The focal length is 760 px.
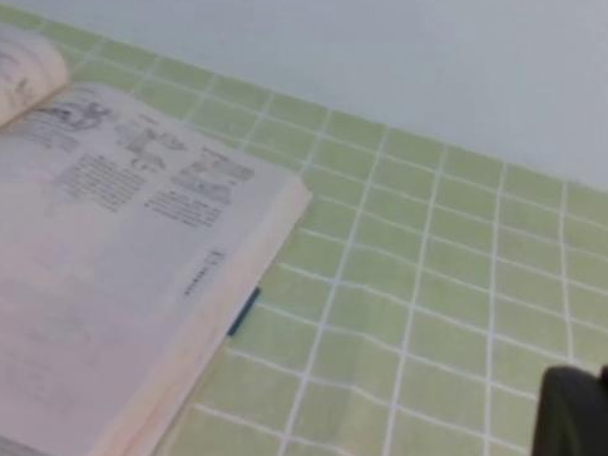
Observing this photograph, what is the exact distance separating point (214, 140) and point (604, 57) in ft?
0.95

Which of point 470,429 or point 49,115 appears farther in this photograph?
point 49,115

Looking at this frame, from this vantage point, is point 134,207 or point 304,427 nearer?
point 304,427

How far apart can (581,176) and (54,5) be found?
451 millimetres

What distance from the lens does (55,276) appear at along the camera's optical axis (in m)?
0.38

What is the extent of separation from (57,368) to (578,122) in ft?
1.42

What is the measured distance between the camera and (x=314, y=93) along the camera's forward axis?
620 millimetres

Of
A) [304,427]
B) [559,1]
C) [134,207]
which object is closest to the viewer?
[304,427]

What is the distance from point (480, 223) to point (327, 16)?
7.70 inches

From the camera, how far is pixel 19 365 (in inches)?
13.11

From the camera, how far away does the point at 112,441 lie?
0.32 m

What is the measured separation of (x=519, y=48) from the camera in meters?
0.56

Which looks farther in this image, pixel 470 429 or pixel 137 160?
pixel 137 160

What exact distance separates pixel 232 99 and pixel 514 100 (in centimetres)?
21.8

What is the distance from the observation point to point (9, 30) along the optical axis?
1.732 ft

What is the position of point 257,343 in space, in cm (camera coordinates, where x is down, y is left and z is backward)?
(6.1, 2.4, -39.8)

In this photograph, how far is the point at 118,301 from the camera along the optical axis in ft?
1.24

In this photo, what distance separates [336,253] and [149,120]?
0.16m

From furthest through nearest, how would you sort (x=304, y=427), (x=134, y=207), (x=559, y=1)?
(x=559, y=1) > (x=134, y=207) > (x=304, y=427)

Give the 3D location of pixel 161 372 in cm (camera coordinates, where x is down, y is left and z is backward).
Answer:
(6.7, 6.6, -35.2)

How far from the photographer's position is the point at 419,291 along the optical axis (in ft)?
1.52

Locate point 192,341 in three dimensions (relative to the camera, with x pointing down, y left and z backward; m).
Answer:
(0.056, 0.055, -0.376)

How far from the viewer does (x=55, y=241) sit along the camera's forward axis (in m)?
0.40
